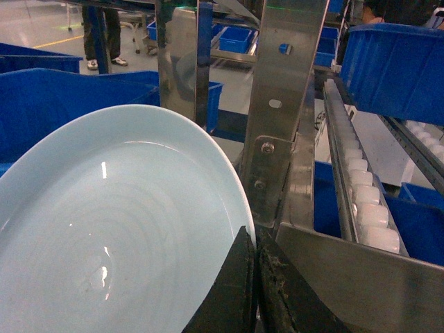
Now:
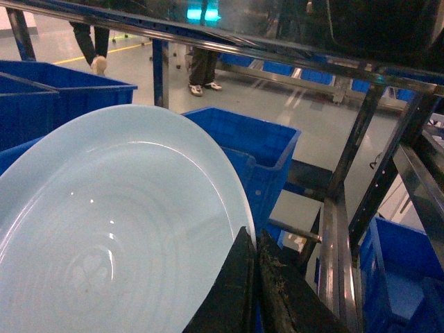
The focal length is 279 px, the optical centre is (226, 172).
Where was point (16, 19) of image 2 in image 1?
out of view
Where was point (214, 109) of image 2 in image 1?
[151, 72]
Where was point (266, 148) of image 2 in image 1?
hidden
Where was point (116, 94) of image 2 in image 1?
[62, 63]
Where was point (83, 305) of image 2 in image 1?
moved
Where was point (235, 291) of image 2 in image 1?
on the gripper
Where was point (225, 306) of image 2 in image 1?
on the gripper
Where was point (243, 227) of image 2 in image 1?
on the gripper
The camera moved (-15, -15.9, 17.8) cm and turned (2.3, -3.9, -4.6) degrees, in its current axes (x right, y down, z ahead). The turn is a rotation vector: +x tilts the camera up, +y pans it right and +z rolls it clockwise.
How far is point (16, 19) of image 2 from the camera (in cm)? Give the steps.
Same point in image 1: out of view, so can't triangulate
Depth ≈ 107.2 cm
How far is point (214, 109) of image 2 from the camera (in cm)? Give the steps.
Same point in image 1: (151, 72)
Lens distortion: small
With the camera's turn undone = (151, 72) rotated by (-2.3, 3.9, 4.6) degrees = (179, 81)
Disparity in x = 179 - 214 = -35 px
Pixels from centre = 179 - 226 = -47 px
Depth = (focal length × move right - pixels from centre × move ahead) / disparity = (279 × (-15) - (-47) × 17.8) / (-35) = (-4185 - (-836.6)) / (-35) = -3348.4 / (-35) = 95.7 cm
